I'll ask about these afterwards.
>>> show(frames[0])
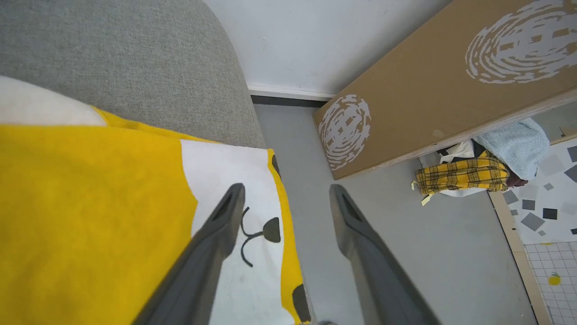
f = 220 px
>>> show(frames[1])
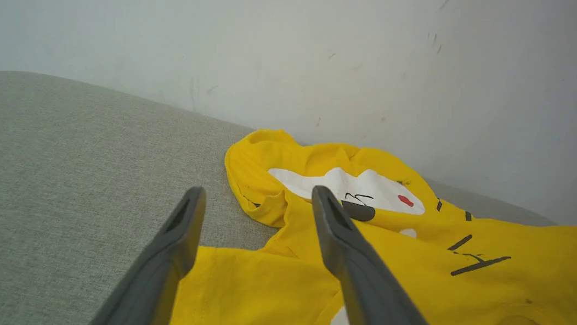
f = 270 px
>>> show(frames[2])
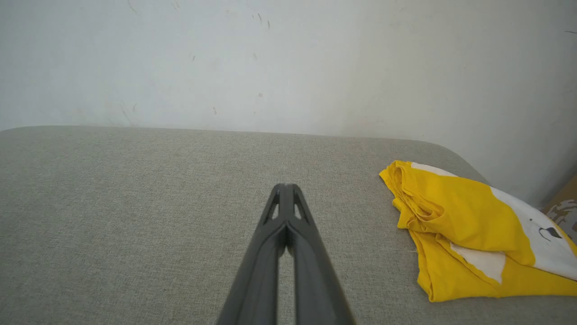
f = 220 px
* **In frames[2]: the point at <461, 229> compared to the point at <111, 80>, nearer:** the point at <461, 229>
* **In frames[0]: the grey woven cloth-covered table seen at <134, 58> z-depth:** 169 millimetres
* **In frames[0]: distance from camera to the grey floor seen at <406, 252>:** 794 millimetres
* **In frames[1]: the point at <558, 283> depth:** 239 millimetres
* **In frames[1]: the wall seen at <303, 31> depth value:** 471 millimetres
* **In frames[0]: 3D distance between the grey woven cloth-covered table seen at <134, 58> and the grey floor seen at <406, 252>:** 929 millimetres
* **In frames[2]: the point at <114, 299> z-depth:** 185 millimetres
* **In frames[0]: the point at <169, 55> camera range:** 189 millimetres
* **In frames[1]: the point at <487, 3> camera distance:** 458 millimetres
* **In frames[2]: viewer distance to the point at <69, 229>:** 235 millimetres
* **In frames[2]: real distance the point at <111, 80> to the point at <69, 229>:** 483 millimetres
